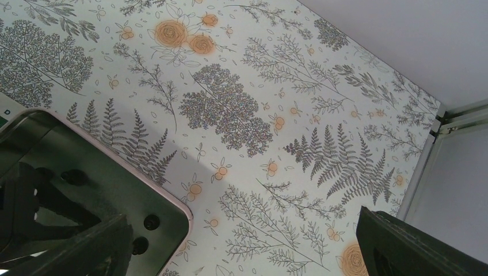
**Which direction and how far sideways to align the fingertips with the floral cloth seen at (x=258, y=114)? Report lengths in millimeters. Just the number. Use signs: + is right.**
9

**What's the remaining forward stroke to the floral cloth? Report lengths in millimeters. Just the number.**
225

